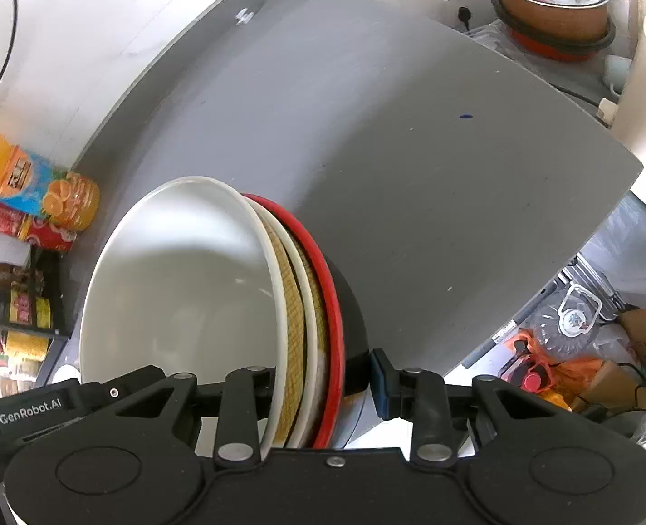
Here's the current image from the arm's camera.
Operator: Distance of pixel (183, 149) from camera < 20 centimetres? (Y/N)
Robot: N.
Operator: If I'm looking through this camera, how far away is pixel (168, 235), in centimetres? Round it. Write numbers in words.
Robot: Sixteen centimetres.
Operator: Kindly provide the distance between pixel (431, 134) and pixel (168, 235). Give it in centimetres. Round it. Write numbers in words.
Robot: Eighteen centimetres.
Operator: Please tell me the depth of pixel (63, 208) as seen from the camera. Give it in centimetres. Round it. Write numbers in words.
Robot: Thirty-six centimetres.
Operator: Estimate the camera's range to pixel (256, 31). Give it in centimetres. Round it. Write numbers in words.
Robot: Thirty-six centimetres.
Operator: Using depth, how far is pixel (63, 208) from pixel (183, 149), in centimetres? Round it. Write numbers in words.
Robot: Twenty-one centimetres.
